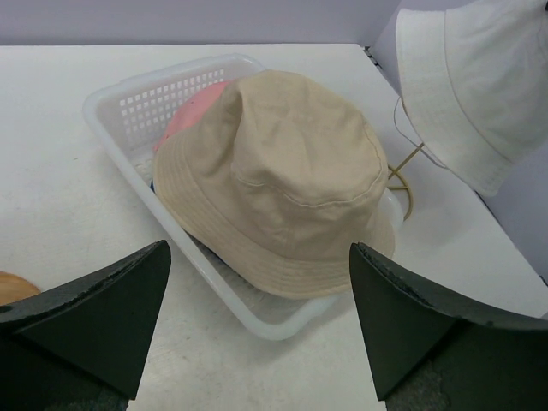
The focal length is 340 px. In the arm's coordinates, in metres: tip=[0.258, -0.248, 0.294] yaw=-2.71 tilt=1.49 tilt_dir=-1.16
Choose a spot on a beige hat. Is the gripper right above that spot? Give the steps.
Beige hat: at (275, 180)
Spot straight below the gripper: (191, 359)
Offset right in the picture ≈ 0.025 m
Offset up in the picture ≈ 0.091 m
Picture right, in the arm's axes = (cos(yaw), sin(yaw)) = (cos(-2.71), sin(-2.71)) = (-0.908, -0.418)
Picture up, in the arm's axes = (-sin(yaw), cos(yaw)) = (0.418, -0.908)
Move = offset right * picture right + offset up * picture up = 0.025 * (-0.908, -0.418) + 0.091 * (0.418, -0.908) = (0.015, -0.093) m
Target = tip + move = (0.258, -0.248) + (0.015, -0.093) = (0.273, -0.341) m
Length of the move = sqrt(0.015^2 + (-0.093)^2) = 0.094 m
Lined up (within 0.02 m)? 0.094 >= 0.02, so no
